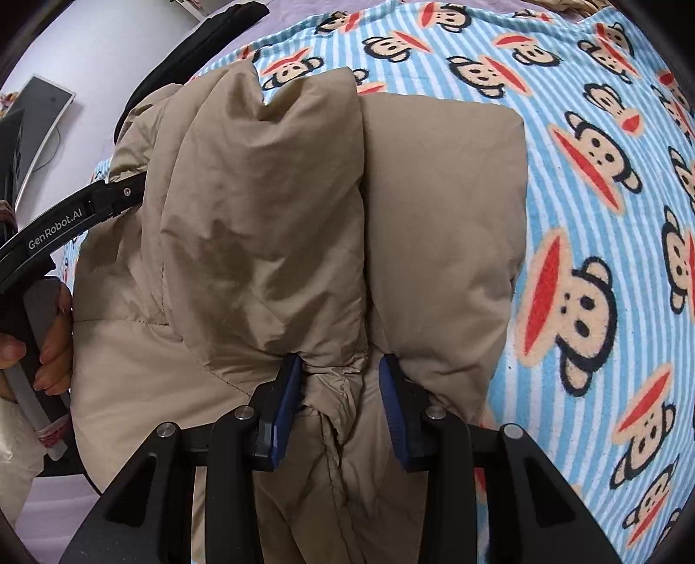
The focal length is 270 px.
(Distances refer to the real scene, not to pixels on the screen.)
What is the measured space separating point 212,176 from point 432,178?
81 mm

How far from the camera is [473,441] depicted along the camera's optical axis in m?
0.065

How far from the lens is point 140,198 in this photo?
118 mm

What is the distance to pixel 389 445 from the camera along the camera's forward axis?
0.099m

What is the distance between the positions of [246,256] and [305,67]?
28.6cm

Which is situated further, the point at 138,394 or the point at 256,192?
the point at 138,394

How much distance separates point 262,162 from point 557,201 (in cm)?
13.1

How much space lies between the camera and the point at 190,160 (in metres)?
0.084

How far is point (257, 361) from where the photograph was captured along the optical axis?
4.41 inches

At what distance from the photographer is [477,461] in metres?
0.062

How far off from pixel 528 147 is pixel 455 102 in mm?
47

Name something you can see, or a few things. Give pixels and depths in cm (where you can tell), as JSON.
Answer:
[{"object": "jacket", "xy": [261, 217], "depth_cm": 8.5}, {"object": "monitor", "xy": [39, 126]}]

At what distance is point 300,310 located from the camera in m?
0.099

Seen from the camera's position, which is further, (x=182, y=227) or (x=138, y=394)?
(x=138, y=394)

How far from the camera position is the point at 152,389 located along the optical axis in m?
0.120

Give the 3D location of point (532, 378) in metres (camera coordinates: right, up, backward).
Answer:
(0.089, -0.038, -0.095)

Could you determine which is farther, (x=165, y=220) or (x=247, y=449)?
(x=165, y=220)

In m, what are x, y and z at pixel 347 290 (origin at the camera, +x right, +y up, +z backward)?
(0.003, 0.002, -0.102)
